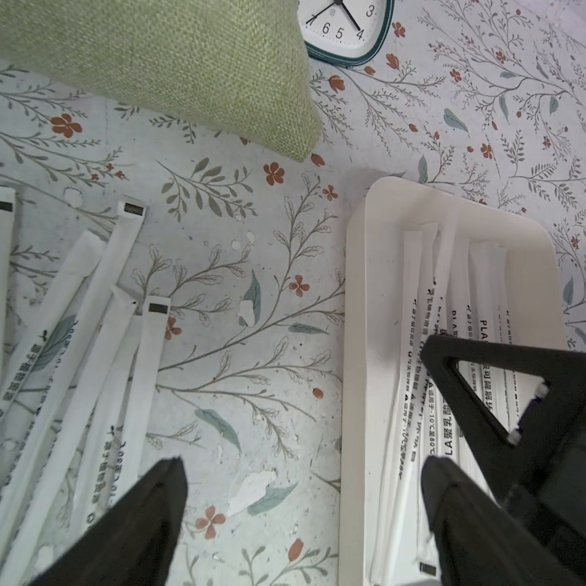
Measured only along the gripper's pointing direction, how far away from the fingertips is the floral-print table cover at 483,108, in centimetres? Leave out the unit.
33.1
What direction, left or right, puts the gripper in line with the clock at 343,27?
right
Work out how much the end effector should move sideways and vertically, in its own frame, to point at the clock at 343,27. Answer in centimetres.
2.3 right, 14.2 up
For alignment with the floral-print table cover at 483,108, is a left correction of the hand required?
No
